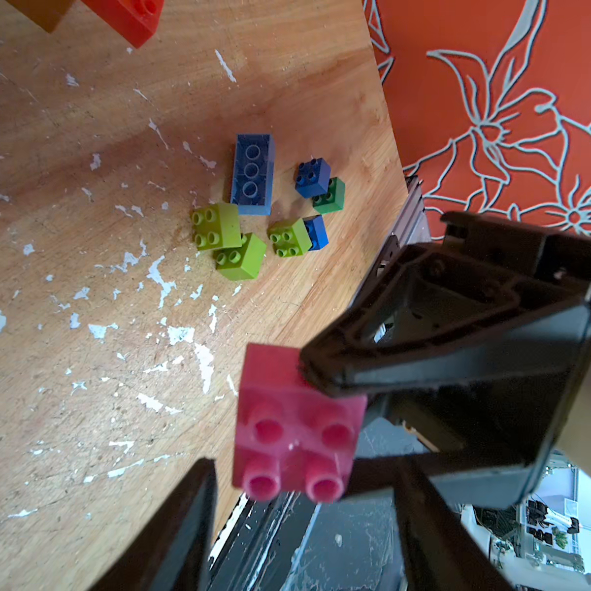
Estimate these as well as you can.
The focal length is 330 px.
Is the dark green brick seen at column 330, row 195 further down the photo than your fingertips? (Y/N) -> N
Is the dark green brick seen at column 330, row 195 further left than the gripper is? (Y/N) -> N
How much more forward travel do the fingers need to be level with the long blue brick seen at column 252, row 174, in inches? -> 9.7
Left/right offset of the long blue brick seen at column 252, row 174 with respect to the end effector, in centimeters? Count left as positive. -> +4.5
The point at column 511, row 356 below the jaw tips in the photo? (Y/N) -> N
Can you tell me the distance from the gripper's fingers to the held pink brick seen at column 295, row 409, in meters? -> 0.021
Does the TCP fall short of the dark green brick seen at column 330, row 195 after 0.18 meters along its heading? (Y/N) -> Y
